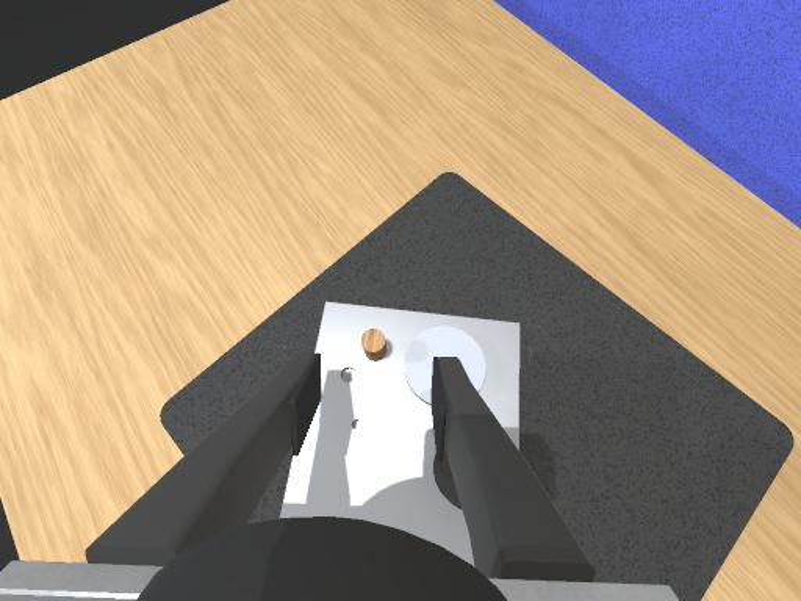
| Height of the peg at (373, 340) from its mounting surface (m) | 0.018 m |
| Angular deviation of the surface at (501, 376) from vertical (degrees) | 90 degrees |
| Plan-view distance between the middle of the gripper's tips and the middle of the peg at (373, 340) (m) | 0.021 m |
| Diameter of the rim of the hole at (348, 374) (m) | 0.008 m |
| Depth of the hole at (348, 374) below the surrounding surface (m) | 0.005 m |
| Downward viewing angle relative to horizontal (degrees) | 68 degrees |
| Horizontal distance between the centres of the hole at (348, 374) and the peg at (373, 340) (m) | 0.019 m |
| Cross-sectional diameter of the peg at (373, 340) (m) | 0.012 m |
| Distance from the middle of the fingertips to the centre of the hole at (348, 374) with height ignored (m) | 0.019 m |
